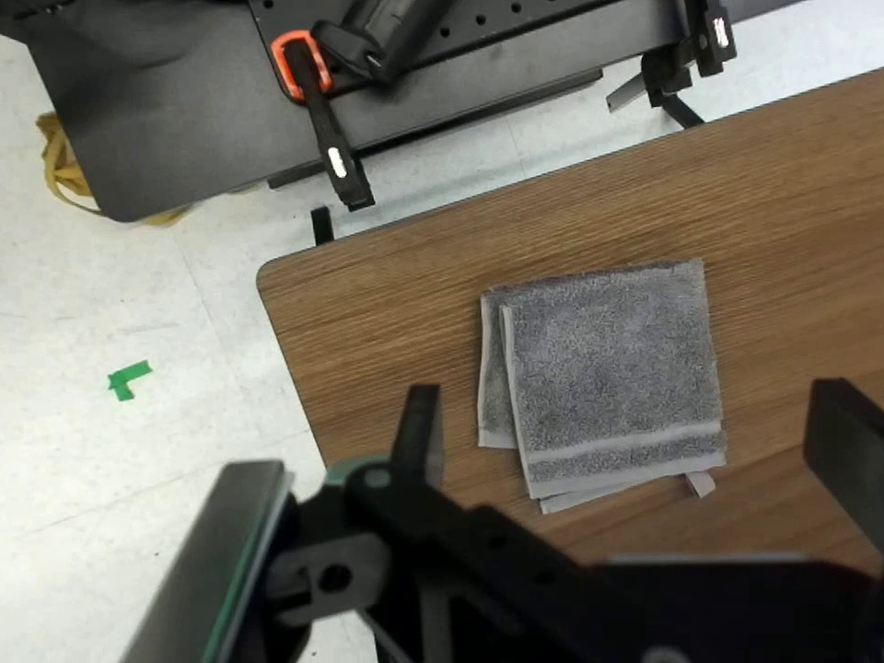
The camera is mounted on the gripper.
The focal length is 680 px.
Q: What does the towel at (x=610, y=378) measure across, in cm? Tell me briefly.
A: I'd say 20.5 cm.
